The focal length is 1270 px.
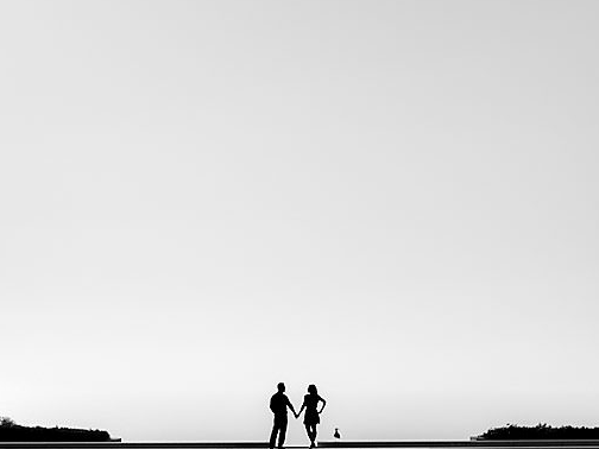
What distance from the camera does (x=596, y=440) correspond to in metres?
29.3

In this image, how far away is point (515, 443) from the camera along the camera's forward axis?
91.6ft

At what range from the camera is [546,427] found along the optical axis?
3189 centimetres

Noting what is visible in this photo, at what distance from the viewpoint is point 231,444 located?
27.1 m

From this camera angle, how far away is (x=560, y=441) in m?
28.8

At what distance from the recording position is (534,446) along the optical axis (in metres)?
27.1

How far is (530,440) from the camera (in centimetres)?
2996

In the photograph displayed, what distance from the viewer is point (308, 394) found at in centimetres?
2547

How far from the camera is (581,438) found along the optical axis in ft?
100

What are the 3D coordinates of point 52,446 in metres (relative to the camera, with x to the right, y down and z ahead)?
(-5.13, 4.61, 26.33)
